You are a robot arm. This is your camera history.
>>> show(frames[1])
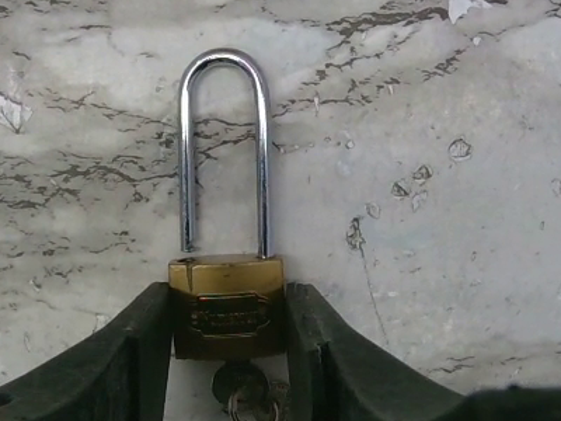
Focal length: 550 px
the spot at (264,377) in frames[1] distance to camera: 5.9 in
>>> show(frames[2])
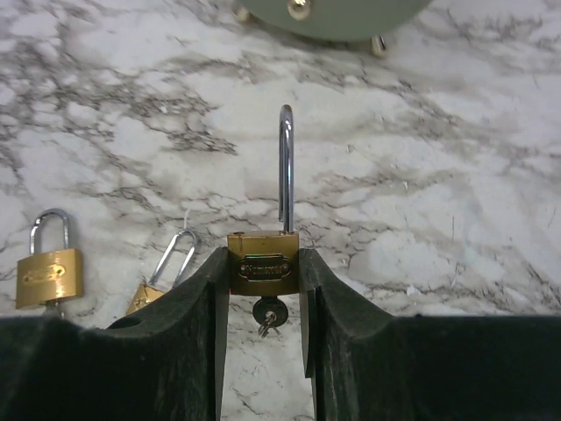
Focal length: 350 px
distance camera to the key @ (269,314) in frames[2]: 5.9 in
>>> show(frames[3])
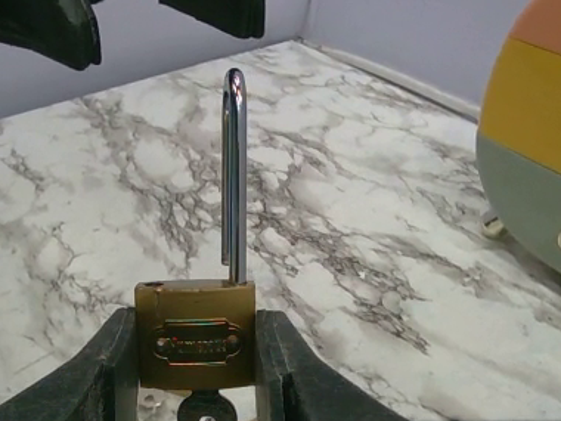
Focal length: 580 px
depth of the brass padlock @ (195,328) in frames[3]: 4.9 in
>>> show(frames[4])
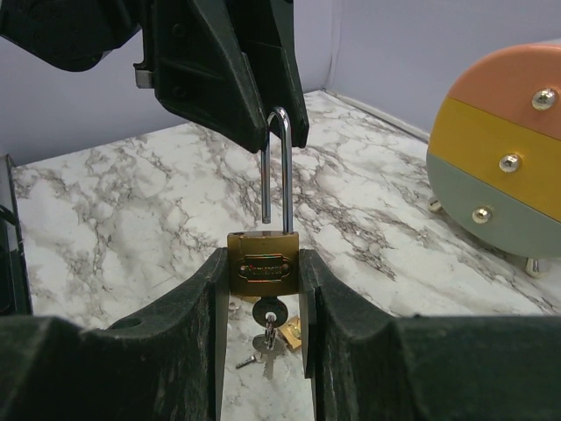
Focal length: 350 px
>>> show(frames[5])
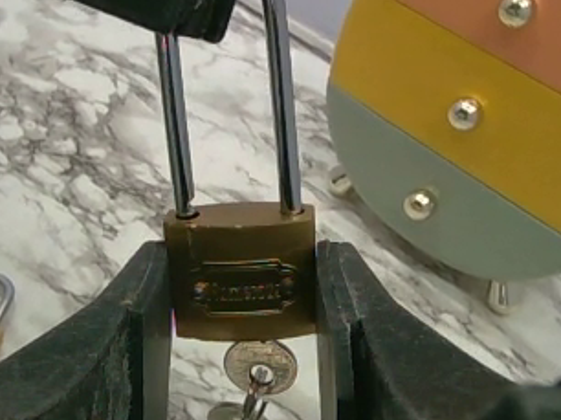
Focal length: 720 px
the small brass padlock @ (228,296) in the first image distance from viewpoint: 5.5 in
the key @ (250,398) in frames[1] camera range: 6.0 in
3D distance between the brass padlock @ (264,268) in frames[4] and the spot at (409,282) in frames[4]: 14.0 in
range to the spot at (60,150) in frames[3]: 25.1 in
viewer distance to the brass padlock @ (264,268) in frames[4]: 4.6 in
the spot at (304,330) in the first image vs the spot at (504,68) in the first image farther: the spot at (504,68) in the first image
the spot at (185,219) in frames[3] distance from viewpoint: 21.3 in
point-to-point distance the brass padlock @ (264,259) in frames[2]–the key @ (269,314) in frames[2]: 1.1 in
